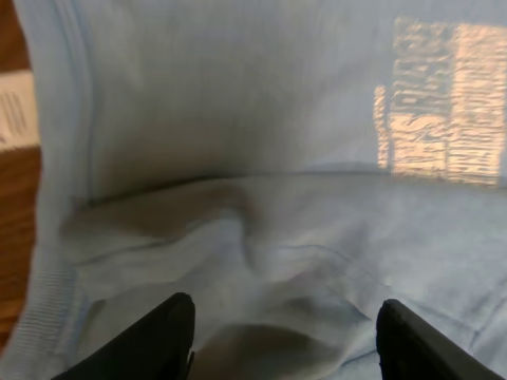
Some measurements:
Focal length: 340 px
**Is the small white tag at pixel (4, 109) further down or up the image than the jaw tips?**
up

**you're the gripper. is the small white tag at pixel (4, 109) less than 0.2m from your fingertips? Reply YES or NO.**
YES

